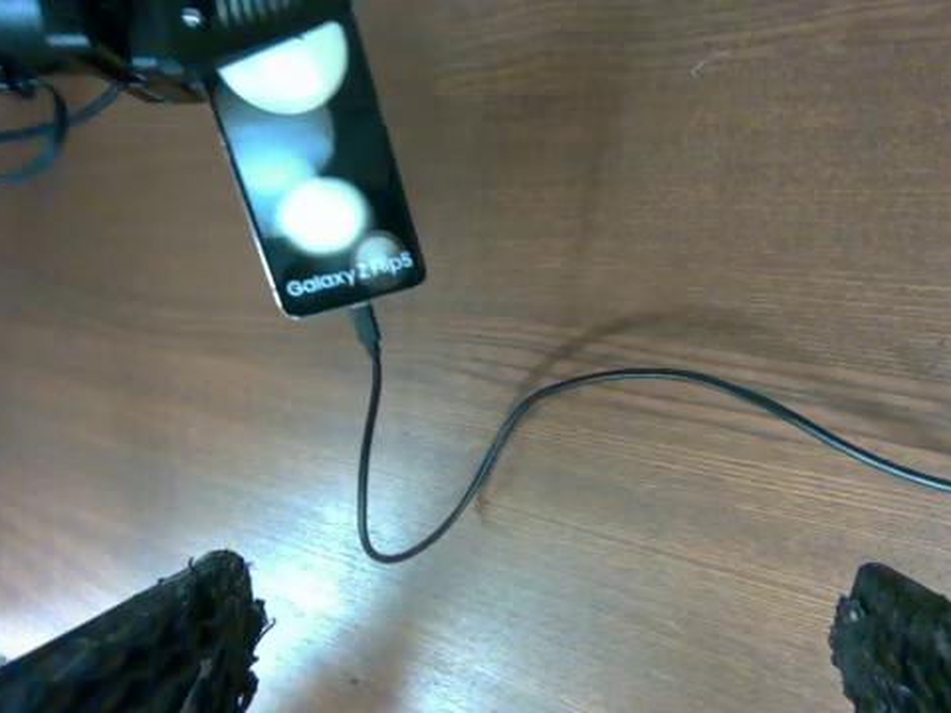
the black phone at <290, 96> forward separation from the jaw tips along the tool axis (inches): 8.3
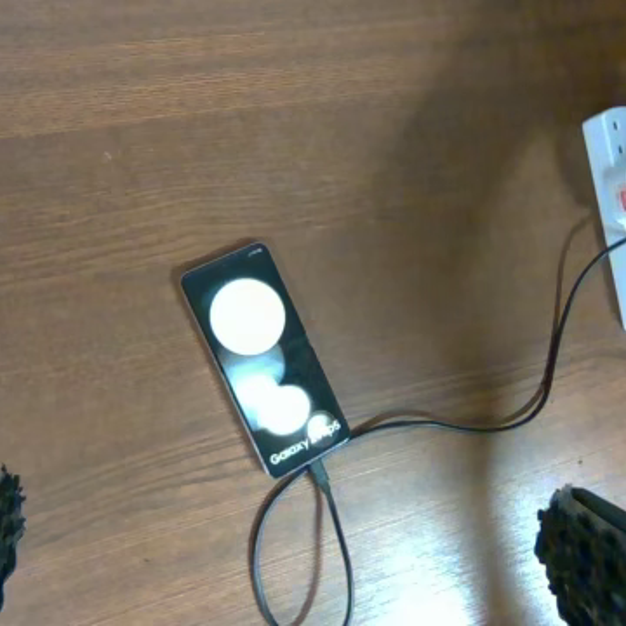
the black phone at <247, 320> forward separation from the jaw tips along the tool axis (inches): 11.8
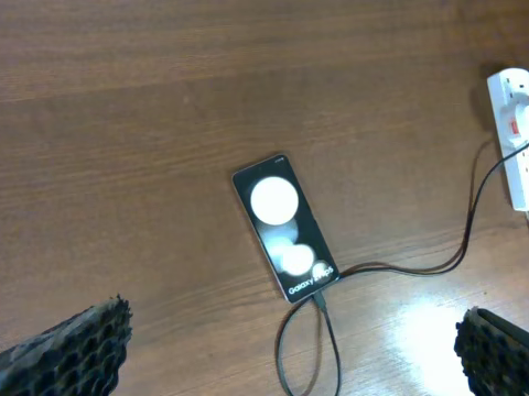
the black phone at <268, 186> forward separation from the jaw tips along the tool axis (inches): 12.2
